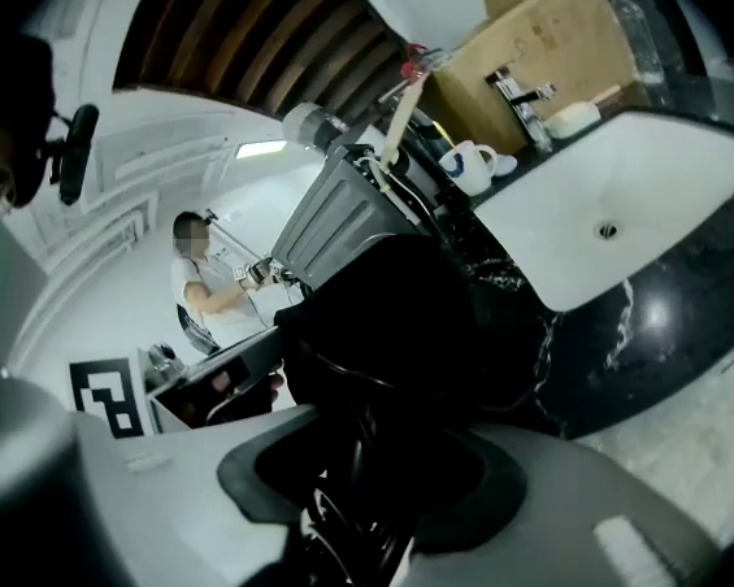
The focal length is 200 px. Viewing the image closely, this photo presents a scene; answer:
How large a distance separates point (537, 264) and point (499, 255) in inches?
2.05

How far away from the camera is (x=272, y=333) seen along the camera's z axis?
170 millimetres

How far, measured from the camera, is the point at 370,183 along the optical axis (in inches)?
22.22

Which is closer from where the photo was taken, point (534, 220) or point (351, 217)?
point (534, 220)

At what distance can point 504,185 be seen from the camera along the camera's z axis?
30.3 cm

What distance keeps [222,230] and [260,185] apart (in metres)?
1.16

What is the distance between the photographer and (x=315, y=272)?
2.709ft

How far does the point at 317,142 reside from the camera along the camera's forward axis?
51.34 inches

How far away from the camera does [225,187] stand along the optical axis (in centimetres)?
224.5

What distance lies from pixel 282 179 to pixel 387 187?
3344 millimetres

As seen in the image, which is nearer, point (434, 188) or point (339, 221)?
point (339, 221)

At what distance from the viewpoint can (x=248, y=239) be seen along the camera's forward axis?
218.7cm

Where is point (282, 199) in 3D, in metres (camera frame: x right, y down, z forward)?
(-1.333, -1.504, 2.850)

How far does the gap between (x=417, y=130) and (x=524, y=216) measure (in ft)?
4.63

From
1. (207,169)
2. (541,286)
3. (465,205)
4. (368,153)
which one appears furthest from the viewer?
(207,169)

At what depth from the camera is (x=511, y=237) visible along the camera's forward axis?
8.68 inches

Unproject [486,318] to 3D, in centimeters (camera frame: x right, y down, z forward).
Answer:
(11.9, 2.4, 17.7)
